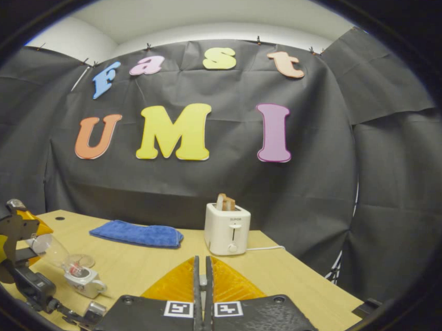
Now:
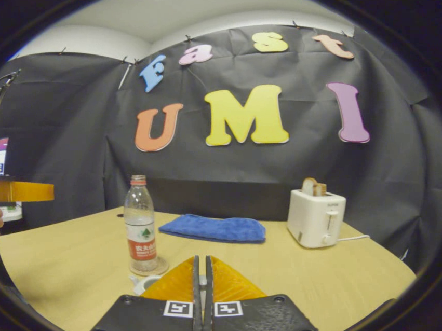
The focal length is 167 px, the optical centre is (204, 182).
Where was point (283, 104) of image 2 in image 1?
[210, 123]
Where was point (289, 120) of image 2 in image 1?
[212, 139]
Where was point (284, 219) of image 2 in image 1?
[202, 228]
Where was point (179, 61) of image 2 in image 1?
[130, 71]
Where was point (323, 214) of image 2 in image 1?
[226, 226]
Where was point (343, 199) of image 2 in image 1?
[247, 214]
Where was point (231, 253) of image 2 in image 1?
[147, 256]
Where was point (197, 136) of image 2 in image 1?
[129, 148]
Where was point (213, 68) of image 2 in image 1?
[157, 82]
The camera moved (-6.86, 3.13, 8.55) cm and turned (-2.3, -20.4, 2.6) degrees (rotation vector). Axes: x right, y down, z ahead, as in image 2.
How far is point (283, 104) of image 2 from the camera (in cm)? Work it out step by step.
Match in image 1: (210, 123)
Lens distortion: too large to triangulate
Estimated depth ~ 56.9 cm
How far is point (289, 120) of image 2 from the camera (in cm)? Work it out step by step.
Match in image 1: (212, 139)
Lens distortion: too large to triangulate
Estimated depth ~ 56.5 cm
